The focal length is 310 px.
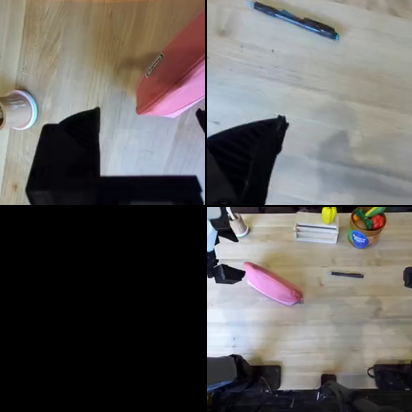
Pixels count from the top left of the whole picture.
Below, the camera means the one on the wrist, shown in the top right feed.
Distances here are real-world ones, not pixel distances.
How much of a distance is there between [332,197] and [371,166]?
6.8 centimetres

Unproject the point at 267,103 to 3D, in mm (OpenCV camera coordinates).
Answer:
(-58, 2, 441)

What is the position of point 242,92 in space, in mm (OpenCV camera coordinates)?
(-93, -15, 448)

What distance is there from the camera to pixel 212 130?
44.8cm

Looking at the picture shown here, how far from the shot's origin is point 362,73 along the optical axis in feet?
1.41

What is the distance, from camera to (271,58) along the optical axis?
1.467 ft

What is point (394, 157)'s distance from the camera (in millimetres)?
411

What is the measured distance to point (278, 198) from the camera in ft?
1.40

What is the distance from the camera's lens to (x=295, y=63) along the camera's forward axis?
442 mm

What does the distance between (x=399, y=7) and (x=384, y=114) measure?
0.522 feet

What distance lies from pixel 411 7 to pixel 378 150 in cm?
21.5

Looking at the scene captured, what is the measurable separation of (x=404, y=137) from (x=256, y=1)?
291mm

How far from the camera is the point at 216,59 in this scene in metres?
0.46

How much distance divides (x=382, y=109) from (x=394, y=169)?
8.5 cm

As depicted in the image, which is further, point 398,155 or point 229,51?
point 229,51

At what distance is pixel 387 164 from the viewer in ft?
1.35

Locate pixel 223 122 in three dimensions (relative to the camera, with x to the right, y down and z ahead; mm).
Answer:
(-118, 27, 447)

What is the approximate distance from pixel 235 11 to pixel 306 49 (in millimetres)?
119

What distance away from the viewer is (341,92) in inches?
16.93
